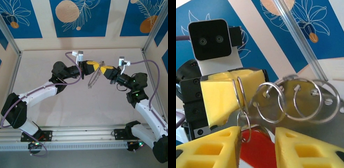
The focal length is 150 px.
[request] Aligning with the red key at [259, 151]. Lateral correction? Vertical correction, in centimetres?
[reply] 0.0 cm right, 0.8 cm down
